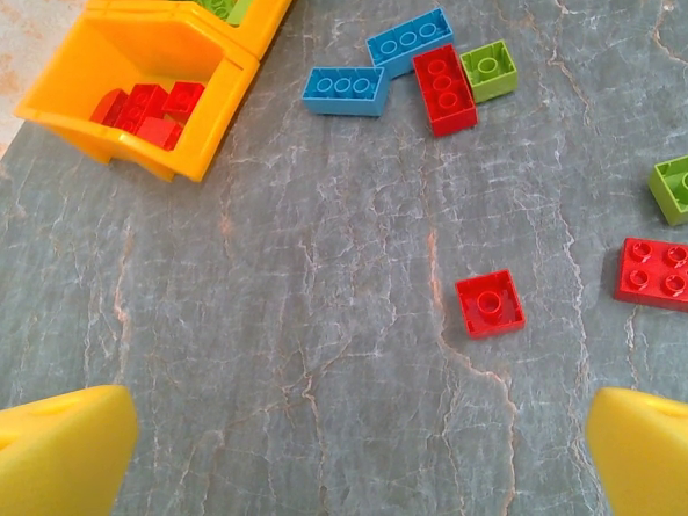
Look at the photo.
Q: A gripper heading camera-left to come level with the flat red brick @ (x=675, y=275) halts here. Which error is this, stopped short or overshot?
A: overshot
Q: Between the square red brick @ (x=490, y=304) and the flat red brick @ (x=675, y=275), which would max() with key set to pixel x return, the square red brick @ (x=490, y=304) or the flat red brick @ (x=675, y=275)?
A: the flat red brick
